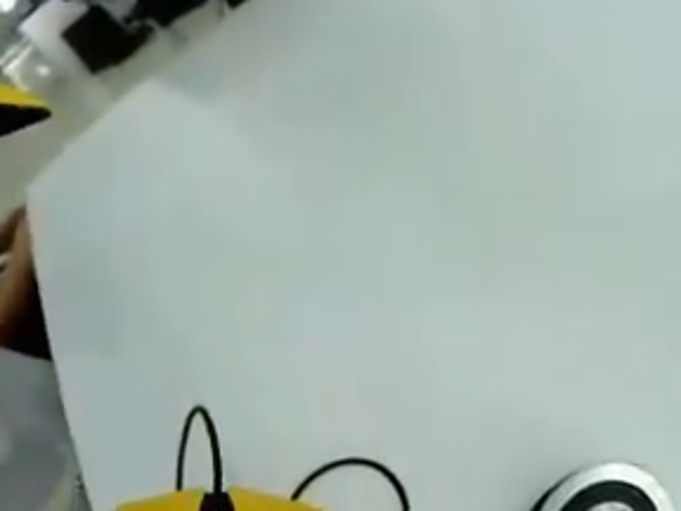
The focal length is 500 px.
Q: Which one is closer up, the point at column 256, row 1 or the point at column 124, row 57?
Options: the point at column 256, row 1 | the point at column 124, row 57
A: the point at column 256, row 1
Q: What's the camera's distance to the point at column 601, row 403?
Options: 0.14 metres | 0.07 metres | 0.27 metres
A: 0.14 metres
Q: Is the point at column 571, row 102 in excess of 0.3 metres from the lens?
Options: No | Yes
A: No
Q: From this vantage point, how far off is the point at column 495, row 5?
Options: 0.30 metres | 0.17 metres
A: 0.30 metres
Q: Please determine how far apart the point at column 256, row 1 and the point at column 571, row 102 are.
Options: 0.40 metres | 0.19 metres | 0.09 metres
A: 0.40 metres
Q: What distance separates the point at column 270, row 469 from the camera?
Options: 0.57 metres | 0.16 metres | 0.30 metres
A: 0.16 metres
